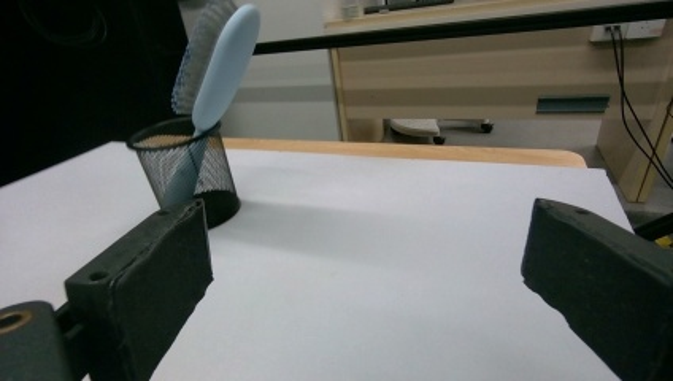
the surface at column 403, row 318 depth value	23cm
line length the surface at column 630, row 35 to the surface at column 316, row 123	116cm
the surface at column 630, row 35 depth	104cm
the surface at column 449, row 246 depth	28cm
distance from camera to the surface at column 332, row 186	40cm
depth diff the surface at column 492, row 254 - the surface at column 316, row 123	-137cm
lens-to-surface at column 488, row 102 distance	135cm
